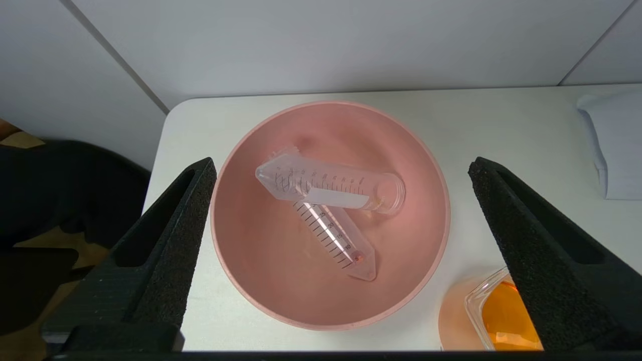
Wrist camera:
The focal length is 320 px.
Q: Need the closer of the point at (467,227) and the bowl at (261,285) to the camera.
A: That's the bowl at (261,285).
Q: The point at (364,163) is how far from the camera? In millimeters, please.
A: Somewhere near 260 mm.
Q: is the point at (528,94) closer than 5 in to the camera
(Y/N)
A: N
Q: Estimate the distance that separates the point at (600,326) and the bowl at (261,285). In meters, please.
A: Around 0.175 m.
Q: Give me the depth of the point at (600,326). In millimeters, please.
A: I'd say 63 mm.
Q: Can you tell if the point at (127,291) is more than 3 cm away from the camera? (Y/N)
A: Y
